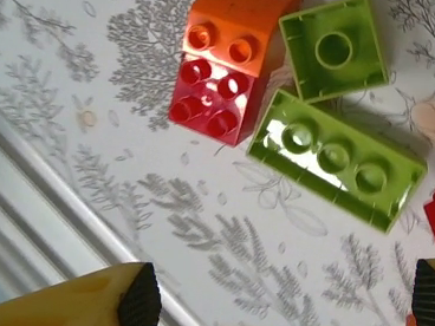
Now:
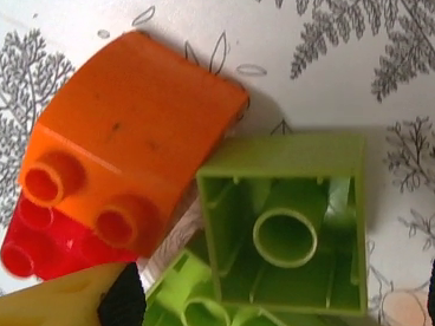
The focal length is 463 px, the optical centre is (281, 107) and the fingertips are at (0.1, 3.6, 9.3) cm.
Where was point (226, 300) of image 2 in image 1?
[306, 99]
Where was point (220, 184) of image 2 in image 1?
[292, 24]
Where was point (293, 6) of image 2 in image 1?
out of view
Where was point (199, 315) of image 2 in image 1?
[293, 138]
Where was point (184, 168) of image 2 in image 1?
[271, 20]
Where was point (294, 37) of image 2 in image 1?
out of view
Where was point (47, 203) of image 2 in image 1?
[201, 50]
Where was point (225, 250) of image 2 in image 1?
[301, 69]
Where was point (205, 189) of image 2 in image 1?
[284, 29]
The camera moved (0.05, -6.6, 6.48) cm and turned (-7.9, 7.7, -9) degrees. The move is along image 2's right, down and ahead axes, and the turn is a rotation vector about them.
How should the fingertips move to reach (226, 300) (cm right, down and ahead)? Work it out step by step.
In image 1: (306, 99)
Lens distortion: small
Corrected for the turn = (306, 99) rotated by (7.9, -7.7, 9) degrees = (250, 34)
Parallax in y = 34 - 300 = -266 px
Pixels from centre = 34 - 107 = -73 px
Depth = (focal length · move down - pixels from centre · move ahead) / parallax = (463 · (-6.6) - (-73) · 6.48) / (-266) = (-3055.8 - (-473.04)) / (-266) = -2582.76 / (-266) = 9.7 cm
Right of the camera = (x - centre x) · depth / focal length = (226 - 281) · 9.7 / 463 = -1.2 cm
Down from the camera = (y - centre y) · depth / focal length = (300 - 107) · 9.7 / 463 = 4.0 cm
From the fingertips = (right, down, depth) - fingertips = (-1.2, 4.0, 9.7) - (0.1, 3.6, 9.3) = (-1.3, 0.4, 0.4) cm
If I closed now, would that point be between the fingertips? yes
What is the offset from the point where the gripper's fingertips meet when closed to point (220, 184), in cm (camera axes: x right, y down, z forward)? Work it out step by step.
In image 1: (292, 24)
Lens distortion: small
Corrected for the turn = (292, 24) rotated by (7.9, -7.7, 9) degrees = (248, -46)
Parallax in y = -46 - 184 = -230 px
Pixels from centre = -46 - 107 = -153 px
Depth = (focal length · move down - pixels from centre · move ahead) / parallax = (463 · (-6.6) - (-153) · 6.48) / (-230) = (-3055.8 - (-991.44)) / (-230) = -2064.36 / (-230) = 9.0 cm
Right of the camera = (x - centre x) · depth / focal length = (220 - 281) · 9.0 / 463 = -1.2 cm
Down from the camera = (y - centre y) · depth / focal length = (184 - 107) · 9.0 / 463 = 1.5 cm
From the fingertips = (right, down, depth) - fingertips = (-1.2, 1.5, 9.0) - (0.1, 3.6, 9.3) = (-1.3, -2.1, -0.3) cm
If I closed now, would that point be between the fingertips? no
